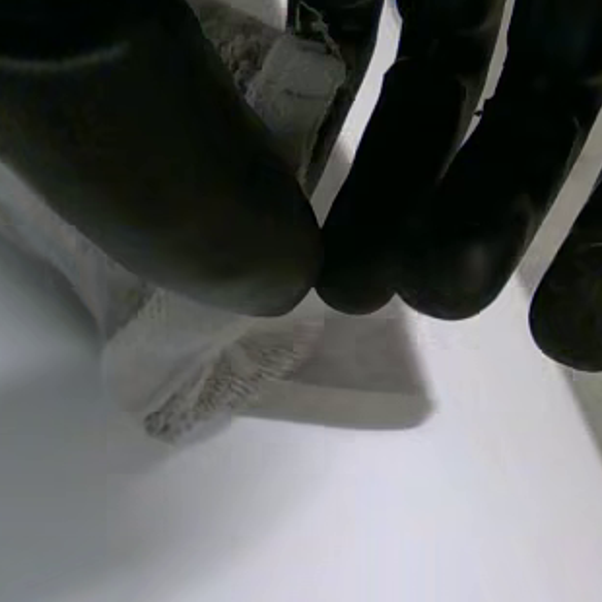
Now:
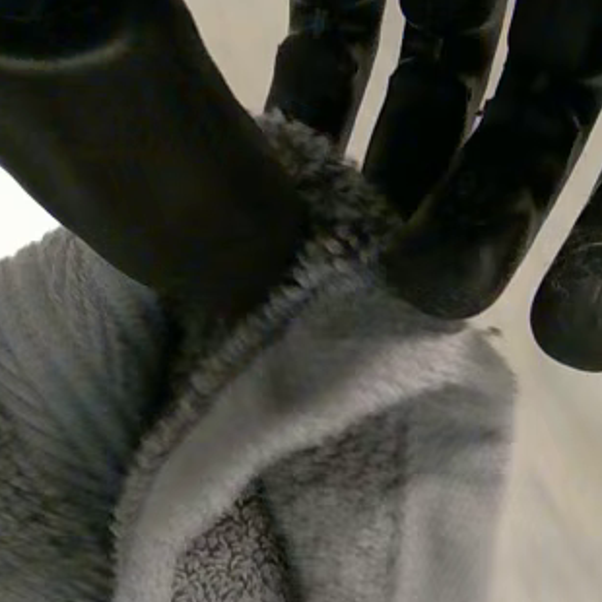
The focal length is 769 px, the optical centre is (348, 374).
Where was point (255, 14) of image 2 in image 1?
out of view
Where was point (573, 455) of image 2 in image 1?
out of view
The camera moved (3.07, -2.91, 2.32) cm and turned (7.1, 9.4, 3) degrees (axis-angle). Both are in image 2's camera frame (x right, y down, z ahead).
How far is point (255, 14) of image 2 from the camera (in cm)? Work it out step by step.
Match in image 1: out of view, so can't triangulate
Depth ≈ 65.0 cm
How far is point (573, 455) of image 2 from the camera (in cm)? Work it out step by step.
Match in image 1: out of view, so can't triangulate
Depth ≈ 59.2 cm
